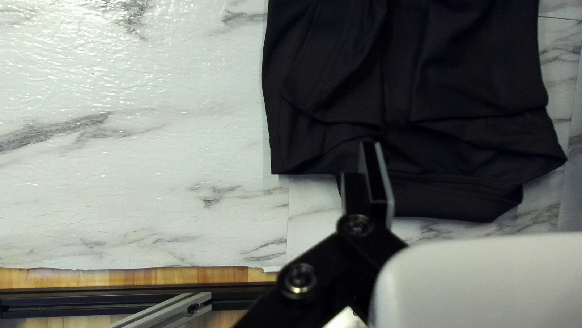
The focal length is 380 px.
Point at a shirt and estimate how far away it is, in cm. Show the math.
Pixel: (437, 195)
Edges: (263, 87), (544, 87)
Span in pixels = 544 − 263 = 281 px
Actual span ≈ 27.9 cm
Distance from the camera = focal length × actual span ÷ span in pixels = 380 × 27.9 ÷ 281 = 37.7 cm
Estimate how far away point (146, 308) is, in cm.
37.4
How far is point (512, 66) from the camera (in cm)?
38.3
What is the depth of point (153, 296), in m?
0.378
